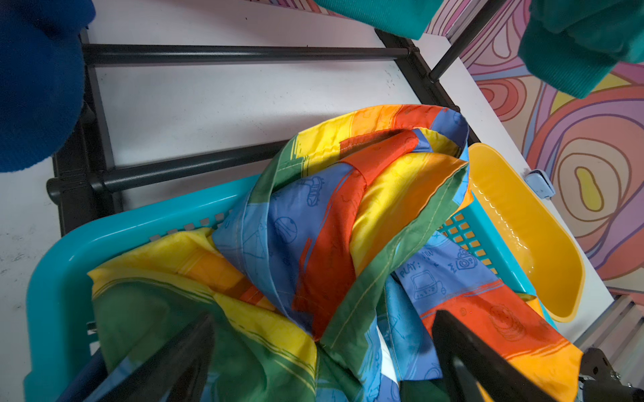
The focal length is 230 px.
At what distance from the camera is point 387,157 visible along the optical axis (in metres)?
0.179

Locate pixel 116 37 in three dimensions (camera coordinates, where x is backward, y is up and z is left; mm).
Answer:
(-302, 203, 278)

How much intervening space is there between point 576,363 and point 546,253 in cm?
25.8

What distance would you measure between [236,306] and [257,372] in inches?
1.54

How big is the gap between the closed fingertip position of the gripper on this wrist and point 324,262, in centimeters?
5.5

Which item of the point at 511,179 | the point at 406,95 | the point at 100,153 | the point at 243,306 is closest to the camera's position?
the point at 243,306

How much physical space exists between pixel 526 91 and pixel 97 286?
83.5cm

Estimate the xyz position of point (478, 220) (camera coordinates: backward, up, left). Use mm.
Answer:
(-248, -23, -170)

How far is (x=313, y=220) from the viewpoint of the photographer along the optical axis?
0.510ft

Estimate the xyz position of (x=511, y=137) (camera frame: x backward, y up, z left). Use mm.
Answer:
(-612, 156, -512)

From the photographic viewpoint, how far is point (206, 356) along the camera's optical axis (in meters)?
0.090

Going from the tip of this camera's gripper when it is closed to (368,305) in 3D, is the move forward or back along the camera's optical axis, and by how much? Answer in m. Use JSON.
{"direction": "forward", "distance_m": 0.028}

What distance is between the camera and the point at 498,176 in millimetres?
397

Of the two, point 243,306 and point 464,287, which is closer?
point 243,306

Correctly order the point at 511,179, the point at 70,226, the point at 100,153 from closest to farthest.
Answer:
the point at 70,226, the point at 100,153, the point at 511,179

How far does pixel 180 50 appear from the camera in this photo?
0.290m

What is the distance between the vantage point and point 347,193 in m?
0.154

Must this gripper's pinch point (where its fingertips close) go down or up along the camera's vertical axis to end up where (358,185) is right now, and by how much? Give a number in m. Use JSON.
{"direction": "up", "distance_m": 0.059}

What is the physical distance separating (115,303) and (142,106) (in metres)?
0.258

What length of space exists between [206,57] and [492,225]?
1.339 ft

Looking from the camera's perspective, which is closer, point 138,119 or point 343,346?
point 343,346

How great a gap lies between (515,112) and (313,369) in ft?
2.475

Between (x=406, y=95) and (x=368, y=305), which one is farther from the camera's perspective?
(x=406, y=95)

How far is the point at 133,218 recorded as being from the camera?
0.140 metres

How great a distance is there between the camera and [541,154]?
56.1cm

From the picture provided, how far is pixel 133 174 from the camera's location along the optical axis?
216 mm

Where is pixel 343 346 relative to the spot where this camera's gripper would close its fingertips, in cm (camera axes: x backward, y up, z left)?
(-4.4, -3.6, -1.2)
